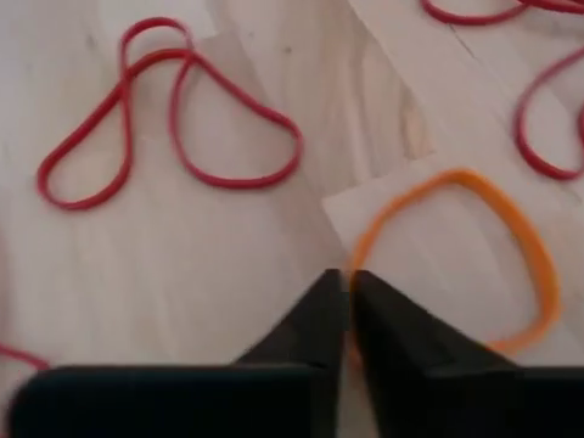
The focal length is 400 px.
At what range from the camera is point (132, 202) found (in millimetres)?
116

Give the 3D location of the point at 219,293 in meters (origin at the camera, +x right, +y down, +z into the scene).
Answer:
(-0.019, 0.020, 0.105)

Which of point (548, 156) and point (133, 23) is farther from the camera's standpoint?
point (133, 23)

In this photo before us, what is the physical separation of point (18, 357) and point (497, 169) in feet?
0.457

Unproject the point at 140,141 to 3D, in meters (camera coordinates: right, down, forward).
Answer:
(-0.046, -0.024, 0.123)

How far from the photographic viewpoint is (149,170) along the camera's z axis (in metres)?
0.119

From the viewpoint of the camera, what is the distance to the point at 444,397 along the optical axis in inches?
1.90

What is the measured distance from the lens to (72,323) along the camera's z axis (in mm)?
105

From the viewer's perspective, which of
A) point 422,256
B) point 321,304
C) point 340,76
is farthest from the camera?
point 340,76

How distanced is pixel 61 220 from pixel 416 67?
11.9 cm

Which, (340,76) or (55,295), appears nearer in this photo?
(55,295)

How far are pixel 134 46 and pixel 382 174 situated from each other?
9.5cm

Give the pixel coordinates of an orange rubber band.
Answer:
(493, 263)

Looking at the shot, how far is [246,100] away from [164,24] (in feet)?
0.145

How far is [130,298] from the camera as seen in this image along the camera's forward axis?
10.6cm

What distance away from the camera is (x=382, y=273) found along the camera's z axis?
4.13 inches

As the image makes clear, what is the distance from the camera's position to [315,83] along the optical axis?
0.128 m

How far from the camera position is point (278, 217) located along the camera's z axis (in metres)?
0.112
